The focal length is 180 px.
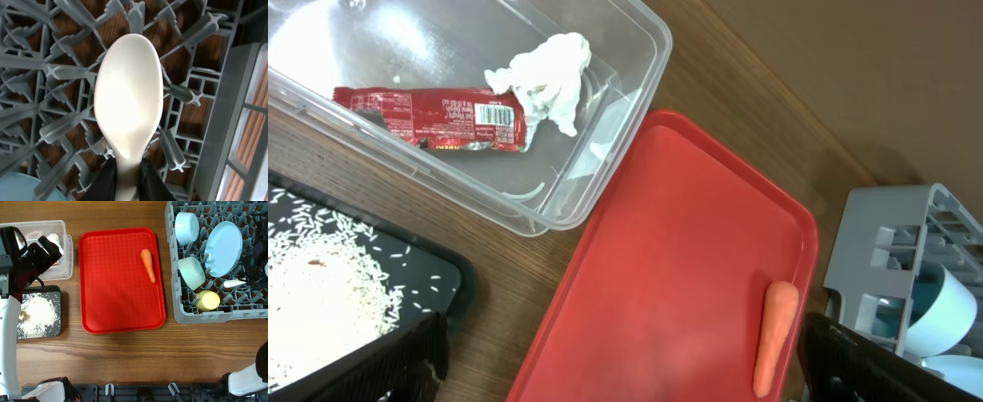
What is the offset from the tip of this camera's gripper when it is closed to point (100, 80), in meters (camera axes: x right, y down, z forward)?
(-0.015, -0.046, 0.005)

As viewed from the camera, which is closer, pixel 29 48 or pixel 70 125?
pixel 70 125

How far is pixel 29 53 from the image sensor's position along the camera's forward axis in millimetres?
204

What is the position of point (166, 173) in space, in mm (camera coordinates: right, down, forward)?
(40, 89, 222)

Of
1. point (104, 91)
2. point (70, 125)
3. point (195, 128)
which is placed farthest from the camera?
point (195, 128)

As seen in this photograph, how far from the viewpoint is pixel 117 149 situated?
0.091m

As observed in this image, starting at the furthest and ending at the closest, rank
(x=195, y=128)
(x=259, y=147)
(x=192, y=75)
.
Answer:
(x=195, y=128) → (x=192, y=75) → (x=259, y=147)

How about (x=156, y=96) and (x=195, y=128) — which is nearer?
(x=156, y=96)

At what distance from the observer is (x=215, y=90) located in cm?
20.7

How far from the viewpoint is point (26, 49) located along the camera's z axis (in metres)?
0.204

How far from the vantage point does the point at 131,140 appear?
0.093 m

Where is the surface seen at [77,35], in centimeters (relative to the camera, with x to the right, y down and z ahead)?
(-6.4, -7.4, 20.1)

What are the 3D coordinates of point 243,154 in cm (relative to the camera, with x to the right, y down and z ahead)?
(13.8, 6.8, 23.2)

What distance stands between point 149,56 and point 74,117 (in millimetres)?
122

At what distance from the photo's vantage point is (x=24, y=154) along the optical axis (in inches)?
8.02

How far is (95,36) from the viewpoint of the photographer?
0.208m

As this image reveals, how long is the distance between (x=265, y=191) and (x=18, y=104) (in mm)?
252

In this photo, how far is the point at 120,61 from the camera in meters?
0.101

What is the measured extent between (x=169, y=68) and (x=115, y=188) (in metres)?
0.158

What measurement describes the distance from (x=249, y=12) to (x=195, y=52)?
2.47 inches

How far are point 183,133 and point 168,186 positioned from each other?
0.071 metres

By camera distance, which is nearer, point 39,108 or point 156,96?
point 156,96

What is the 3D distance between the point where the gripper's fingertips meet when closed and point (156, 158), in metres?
0.145

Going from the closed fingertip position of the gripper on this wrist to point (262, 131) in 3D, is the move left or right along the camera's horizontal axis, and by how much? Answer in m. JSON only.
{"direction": "right", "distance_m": 0.095}

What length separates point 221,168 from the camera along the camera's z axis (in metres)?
0.171

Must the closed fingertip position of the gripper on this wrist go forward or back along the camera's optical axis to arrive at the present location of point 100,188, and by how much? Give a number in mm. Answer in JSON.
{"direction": "back", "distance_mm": 33}

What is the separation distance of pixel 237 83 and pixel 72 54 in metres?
0.174
